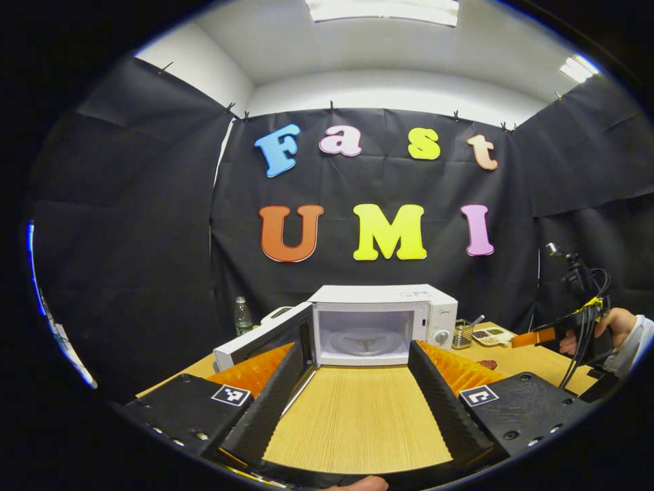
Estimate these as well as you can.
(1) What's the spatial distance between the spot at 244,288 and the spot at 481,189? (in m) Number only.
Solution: 1.301
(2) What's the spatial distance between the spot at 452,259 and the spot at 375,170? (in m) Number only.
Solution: 0.606
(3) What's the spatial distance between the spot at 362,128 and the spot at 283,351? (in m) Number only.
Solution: 1.226
